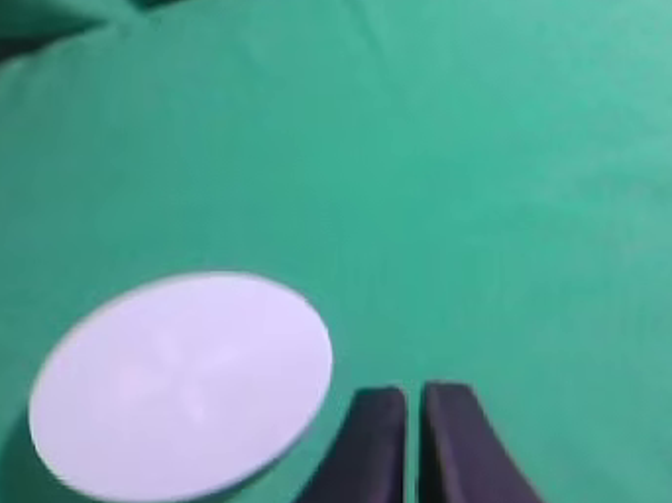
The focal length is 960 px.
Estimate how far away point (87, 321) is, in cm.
44.0
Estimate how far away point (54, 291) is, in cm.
46.4
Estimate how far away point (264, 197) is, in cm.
48.5
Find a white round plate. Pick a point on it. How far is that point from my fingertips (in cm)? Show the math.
Where the fingertips would meet: at (418, 458), depth: about 12.0 cm
White round plate: at (179, 386), depth: about 38.3 cm
Ahead = object depth - fingertip depth = 38.3 - 12.0 = 26.3 cm
Right of the fingertips: about -8.9 cm
Down from the fingertips: about 4.0 cm
Distance = sqrt(ahead^2 + right^2 + down^2) = sqrt(26.3^2 + (-8.9)^2 + 4.0^2) = 28.1 cm
